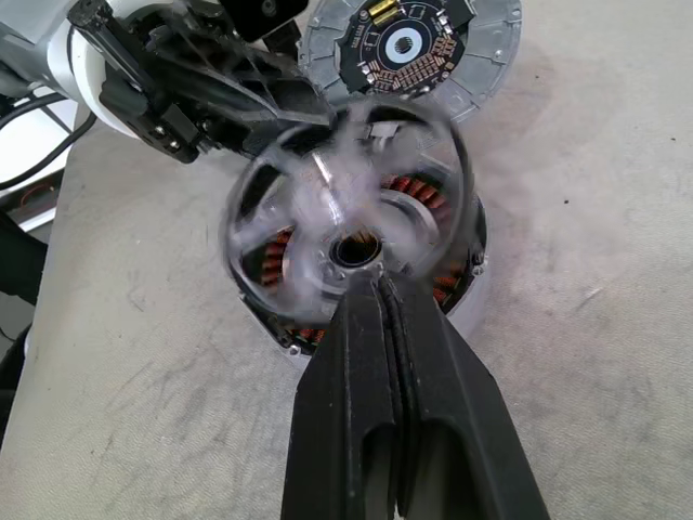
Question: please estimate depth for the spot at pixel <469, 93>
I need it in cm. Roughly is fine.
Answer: Around 15 cm.

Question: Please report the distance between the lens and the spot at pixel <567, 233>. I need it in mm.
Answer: Around 161 mm.

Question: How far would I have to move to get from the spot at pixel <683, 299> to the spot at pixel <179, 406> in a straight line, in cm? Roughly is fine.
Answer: Around 18 cm.

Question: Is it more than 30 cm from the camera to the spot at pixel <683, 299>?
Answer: No.

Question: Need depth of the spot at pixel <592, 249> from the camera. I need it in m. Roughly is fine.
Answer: Around 0.16 m.

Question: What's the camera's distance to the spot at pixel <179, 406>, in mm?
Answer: Around 169 mm.

